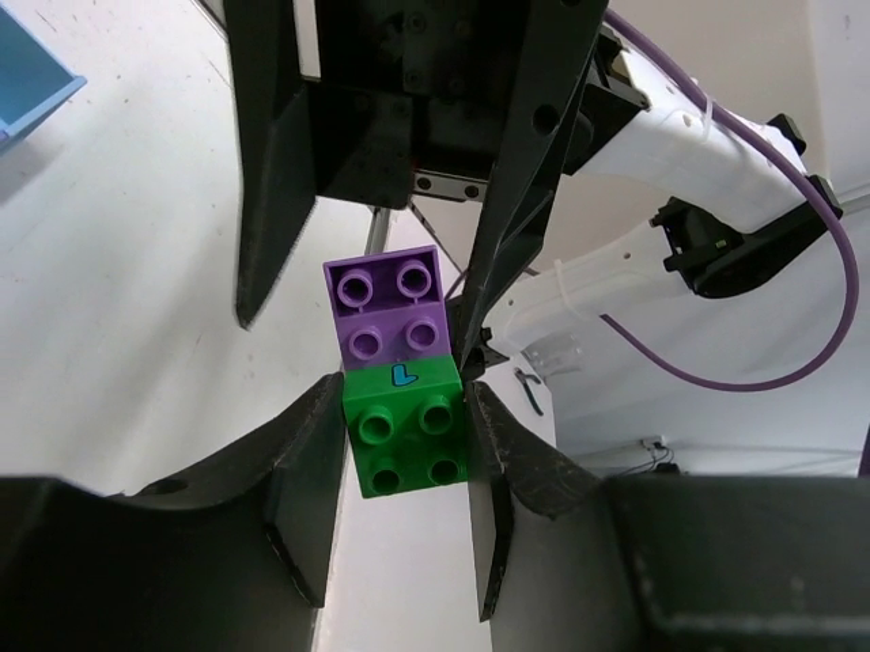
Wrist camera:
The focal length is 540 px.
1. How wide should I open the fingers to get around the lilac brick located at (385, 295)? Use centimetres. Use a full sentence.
A grasp on the lilac brick located at (385, 295) requires a jaw opening of about 3.0 cm.
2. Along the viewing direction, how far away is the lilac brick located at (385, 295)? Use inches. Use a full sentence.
The camera sees the lilac brick located at (385, 295) at a depth of 6.0 in.
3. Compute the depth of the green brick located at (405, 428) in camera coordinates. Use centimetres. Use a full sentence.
The green brick located at (405, 428) has a depth from the camera of 14.0 cm.
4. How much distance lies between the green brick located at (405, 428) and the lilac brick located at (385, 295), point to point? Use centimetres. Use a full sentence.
The estimated distance from the lilac brick located at (385, 295) to the green brick located at (405, 428) is 3.8 cm.
